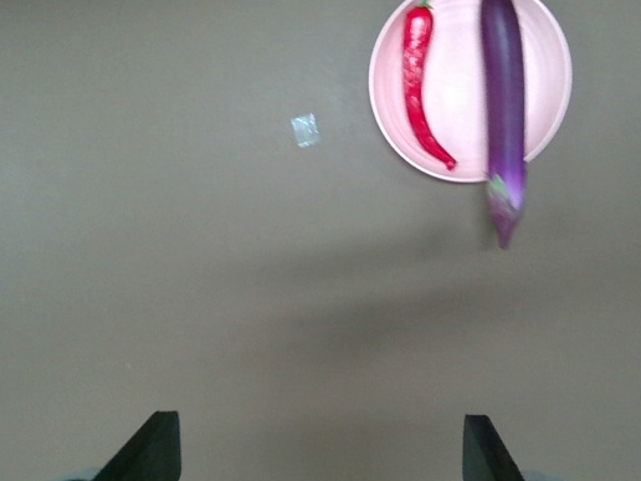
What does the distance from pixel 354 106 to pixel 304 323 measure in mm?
246

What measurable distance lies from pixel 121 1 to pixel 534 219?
493 millimetres

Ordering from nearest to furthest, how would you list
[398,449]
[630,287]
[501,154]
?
[501,154] < [630,287] < [398,449]

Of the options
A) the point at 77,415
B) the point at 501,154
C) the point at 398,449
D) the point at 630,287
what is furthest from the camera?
the point at 77,415

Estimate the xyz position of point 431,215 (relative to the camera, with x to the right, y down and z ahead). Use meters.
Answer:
(0.121, -0.027, 0.514)

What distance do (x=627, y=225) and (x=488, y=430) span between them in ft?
1.508

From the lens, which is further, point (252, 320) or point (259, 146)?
point (252, 320)

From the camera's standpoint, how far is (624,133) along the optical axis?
476mm

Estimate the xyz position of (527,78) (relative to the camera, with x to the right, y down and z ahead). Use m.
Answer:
(0.211, -0.165, 0.476)

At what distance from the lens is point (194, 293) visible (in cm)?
56.0

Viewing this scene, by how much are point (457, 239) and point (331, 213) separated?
14.1 centimetres

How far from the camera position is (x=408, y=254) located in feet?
1.718

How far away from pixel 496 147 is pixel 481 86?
2.99 inches

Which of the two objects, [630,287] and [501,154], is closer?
[501,154]

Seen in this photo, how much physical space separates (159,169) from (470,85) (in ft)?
1.130

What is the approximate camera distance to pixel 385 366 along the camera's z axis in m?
0.548

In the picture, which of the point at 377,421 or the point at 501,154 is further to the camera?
the point at 377,421

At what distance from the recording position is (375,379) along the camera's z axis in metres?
0.552

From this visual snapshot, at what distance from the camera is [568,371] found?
1.715 ft

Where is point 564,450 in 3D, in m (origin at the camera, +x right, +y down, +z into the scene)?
(0.285, 0.245, 0.538)

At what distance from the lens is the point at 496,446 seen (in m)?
0.124

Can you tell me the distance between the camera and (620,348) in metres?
0.512

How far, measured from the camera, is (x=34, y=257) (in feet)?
1.891
